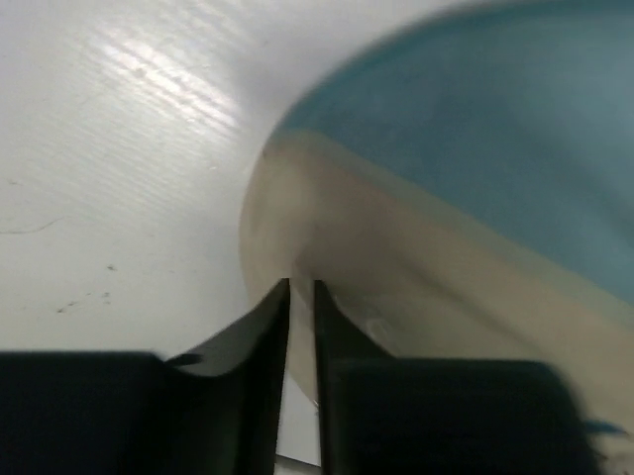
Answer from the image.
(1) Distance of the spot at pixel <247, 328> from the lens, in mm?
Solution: 95 millimetres
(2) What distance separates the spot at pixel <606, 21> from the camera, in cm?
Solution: 13.2 centimetres
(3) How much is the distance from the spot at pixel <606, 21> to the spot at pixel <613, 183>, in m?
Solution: 0.062 metres
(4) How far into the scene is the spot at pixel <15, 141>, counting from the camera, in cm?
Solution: 14.5 centimetres
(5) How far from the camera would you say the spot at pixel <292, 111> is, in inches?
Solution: 5.7 inches
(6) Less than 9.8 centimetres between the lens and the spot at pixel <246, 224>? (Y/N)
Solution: N
